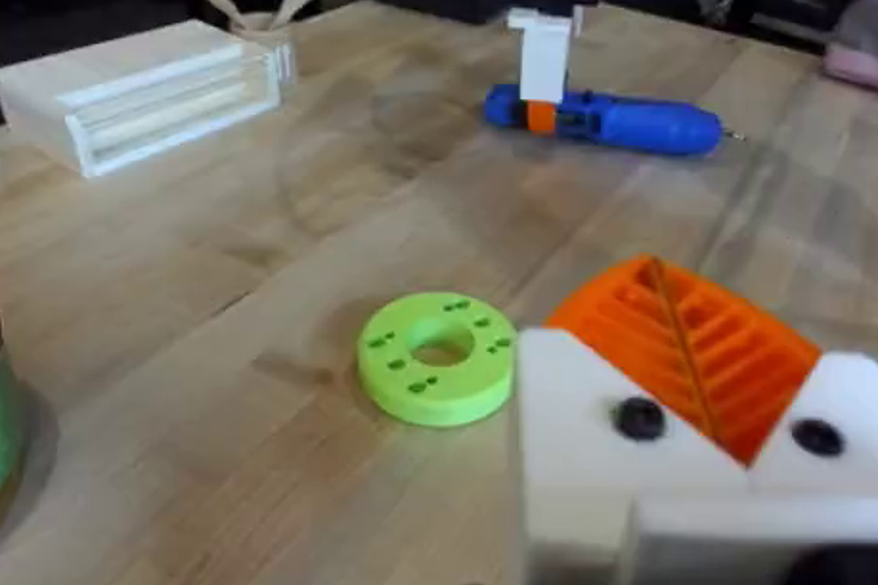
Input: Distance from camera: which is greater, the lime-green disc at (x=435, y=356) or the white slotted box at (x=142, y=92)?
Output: The white slotted box
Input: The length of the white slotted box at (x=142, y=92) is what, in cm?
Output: 23.7 centimetres
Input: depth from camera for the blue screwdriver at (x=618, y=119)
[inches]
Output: 23.9 inches
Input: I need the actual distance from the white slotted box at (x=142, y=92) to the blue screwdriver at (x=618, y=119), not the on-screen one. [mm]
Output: 397 millimetres
